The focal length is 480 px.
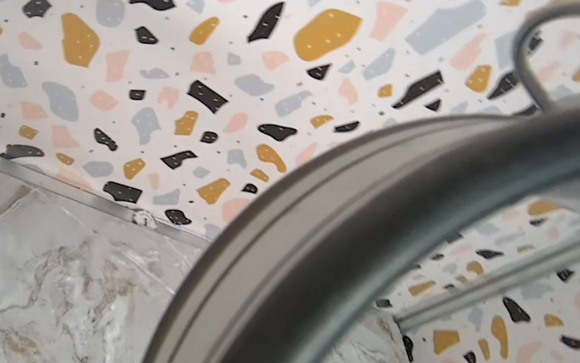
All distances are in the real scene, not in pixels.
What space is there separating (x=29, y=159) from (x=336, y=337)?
0.600 metres

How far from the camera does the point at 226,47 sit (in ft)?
1.677

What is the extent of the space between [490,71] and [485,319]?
530mm

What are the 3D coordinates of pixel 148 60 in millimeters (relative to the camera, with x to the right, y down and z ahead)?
(-150, -120, 496)

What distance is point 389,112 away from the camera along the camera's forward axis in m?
0.646

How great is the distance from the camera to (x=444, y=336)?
3.450 ft

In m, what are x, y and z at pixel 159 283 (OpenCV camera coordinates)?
(-0.171, 0.126, 0.618)

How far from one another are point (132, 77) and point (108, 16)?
7.6 cm

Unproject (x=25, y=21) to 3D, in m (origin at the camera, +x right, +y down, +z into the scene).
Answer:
(-0.254, -0.147, 0.420)

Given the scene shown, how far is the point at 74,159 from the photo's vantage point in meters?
0.578

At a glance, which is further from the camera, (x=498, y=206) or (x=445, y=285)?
(x=445, y=285)

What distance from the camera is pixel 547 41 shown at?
0.616 metres

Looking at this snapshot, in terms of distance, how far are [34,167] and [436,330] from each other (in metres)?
0.814

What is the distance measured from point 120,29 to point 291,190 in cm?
43.8

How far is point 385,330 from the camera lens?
3.280 feet

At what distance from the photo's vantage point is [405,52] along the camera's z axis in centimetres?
57.9

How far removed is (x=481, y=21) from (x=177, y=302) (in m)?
0.559

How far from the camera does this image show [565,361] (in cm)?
93.2

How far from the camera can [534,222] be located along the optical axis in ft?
2.963
